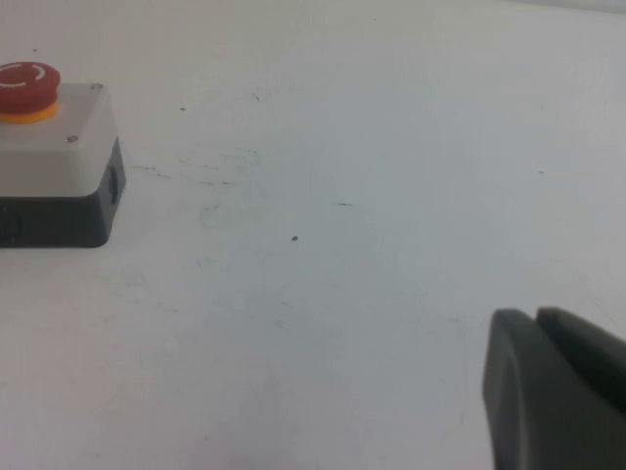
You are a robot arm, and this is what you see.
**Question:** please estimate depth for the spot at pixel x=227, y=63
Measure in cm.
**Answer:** 51.5 centimetres

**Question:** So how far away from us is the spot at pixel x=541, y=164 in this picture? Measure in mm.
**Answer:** 401 millimetres

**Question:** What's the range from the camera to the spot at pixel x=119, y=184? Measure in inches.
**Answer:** 14.1 inches

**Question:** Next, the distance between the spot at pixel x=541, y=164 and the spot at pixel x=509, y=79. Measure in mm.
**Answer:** 130 millimetres

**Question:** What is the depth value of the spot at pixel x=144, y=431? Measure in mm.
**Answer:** 243 millimetres

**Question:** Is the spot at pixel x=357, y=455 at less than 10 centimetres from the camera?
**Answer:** no

